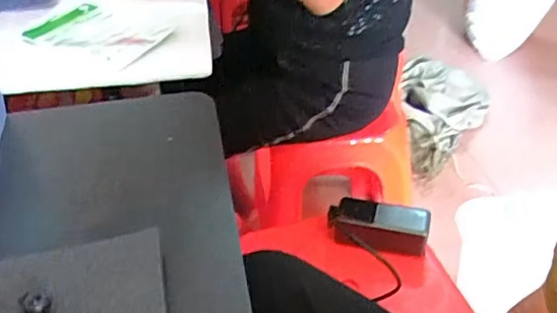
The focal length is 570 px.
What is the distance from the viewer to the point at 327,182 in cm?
161.8

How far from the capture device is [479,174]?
5.930 ft

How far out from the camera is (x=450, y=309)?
717 mm

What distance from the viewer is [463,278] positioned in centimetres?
123.0

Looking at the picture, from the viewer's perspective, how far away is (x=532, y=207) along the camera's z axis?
1239 mm

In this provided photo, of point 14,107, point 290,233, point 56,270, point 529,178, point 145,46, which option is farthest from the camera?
point 529,178

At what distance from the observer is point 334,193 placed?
1.660 metres

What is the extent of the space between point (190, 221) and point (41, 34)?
422 mm

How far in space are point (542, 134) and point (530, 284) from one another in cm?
104.2

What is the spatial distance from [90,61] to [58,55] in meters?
0.059

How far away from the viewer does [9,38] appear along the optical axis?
2.310 feet

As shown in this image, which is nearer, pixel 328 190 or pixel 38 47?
pixel 38 47

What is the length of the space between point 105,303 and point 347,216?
1.534ft

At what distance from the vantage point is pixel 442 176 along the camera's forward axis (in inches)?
67.26

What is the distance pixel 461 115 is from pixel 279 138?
40.05 inches

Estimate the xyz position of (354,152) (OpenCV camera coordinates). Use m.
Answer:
(0.143, -0.007, 1.076)

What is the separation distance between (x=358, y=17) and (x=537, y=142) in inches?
56.56

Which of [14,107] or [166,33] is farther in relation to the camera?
[166,33]

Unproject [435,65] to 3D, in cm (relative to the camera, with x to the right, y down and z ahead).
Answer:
(51.9, -30.1, 188.5)

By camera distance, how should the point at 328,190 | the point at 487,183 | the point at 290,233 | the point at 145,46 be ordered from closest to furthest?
the point at 145,46
the point at 290,233
the point at 328,190
the point at 487,183

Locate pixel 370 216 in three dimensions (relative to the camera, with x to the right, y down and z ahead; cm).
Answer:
(13.0, 8.5, 80.3)

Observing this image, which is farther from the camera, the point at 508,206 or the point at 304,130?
the point at 508,206

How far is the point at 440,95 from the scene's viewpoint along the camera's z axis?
6.027 ft
